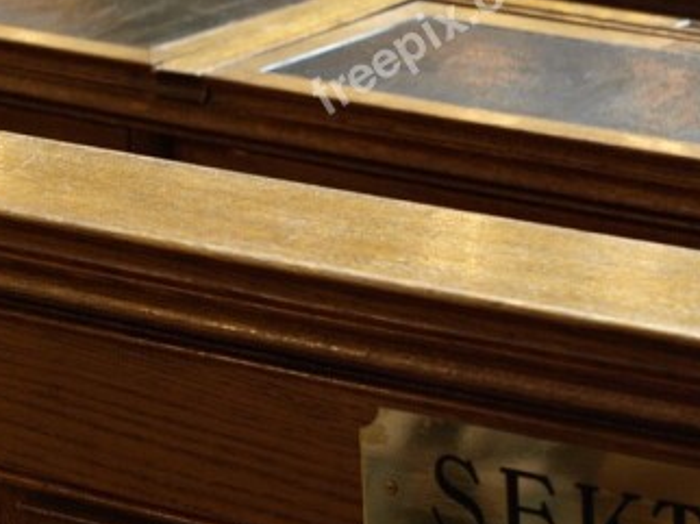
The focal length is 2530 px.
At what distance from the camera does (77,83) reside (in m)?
2.16

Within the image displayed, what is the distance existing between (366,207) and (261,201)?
0.19ft

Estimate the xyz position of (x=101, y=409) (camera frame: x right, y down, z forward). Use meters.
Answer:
(-0.13, 0.08, 1.34)

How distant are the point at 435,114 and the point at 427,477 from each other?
0.74m

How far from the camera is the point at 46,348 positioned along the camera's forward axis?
1.35m

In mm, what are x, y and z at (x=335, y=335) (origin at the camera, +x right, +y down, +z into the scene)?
(-7, 36, 1243)

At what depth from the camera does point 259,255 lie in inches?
49.5

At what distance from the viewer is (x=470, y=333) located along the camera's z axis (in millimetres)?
1190

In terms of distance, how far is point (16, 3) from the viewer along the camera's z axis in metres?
2.33

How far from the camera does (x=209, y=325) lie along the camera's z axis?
127 centimetres

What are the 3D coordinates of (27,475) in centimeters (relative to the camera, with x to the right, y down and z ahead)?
(-17, 11, 139)

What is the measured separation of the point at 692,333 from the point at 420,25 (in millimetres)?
1114

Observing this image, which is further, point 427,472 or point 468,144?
point 468,144

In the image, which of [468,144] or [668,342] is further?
[468,144]

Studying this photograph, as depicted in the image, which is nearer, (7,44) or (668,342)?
(668,342)

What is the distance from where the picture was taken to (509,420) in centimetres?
120

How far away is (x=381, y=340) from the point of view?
1225mm

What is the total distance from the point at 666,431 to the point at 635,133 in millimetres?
775

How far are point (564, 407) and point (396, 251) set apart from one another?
0.48 ft

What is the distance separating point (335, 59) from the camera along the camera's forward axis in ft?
6.93

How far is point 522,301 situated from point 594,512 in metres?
0.10
